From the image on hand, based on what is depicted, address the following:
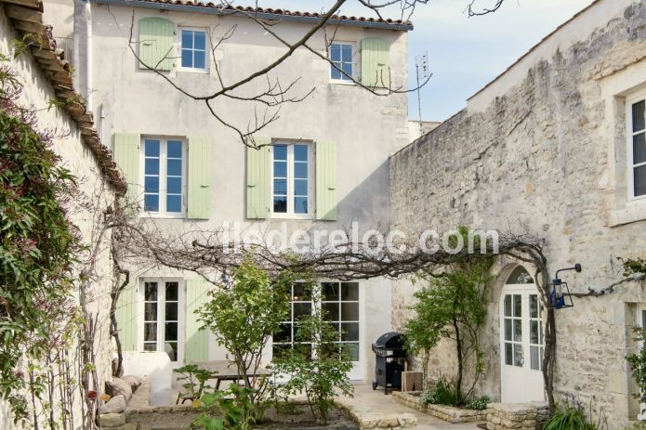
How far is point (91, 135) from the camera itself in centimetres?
688

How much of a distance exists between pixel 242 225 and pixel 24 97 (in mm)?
7958

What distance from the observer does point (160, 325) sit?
11852 mm

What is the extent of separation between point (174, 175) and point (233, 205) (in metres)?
1.13

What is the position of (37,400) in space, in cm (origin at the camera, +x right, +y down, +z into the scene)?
(-199, 130, 506)

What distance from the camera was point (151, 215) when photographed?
12.1 metres

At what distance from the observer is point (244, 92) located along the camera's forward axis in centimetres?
1193

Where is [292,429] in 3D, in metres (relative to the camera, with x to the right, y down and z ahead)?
(-0.32, 2.24, 7.37)

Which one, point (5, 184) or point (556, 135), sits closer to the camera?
point (5, 184)

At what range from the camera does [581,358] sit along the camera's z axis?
7.49 meters

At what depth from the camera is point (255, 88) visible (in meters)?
12.3

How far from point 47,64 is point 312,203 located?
8.12 meters

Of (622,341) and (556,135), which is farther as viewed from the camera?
(556,135)

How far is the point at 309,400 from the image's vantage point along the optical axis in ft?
27.7

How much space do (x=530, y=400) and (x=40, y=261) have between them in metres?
7.26

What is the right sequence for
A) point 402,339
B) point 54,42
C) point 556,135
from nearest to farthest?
point 54,42
point 556,135
point 402,339

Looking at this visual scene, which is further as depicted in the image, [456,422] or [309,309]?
[309,309]

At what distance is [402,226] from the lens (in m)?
12.7

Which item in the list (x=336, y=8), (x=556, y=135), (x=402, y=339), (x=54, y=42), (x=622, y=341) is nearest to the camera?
(x=336, y=8)

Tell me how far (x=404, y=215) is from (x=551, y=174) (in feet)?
15.3

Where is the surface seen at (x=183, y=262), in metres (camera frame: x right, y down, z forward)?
(-1.88, 0.64, 9.72)

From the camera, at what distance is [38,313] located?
2.63m

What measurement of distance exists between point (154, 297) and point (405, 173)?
480 centimetres
